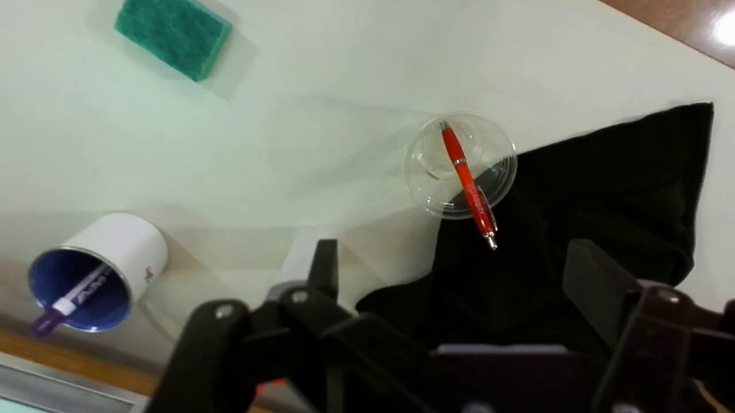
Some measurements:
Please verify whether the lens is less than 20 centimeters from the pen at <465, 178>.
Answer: no
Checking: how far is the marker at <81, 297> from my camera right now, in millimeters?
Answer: roughly 398 millimeters
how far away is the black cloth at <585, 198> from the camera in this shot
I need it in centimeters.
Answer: roughly 42.5 centimeters
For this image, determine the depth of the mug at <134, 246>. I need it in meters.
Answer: roughly 0.432 meters
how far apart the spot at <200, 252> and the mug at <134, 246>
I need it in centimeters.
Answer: roughly 7.1 centimeters
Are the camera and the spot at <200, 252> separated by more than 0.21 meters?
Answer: yes
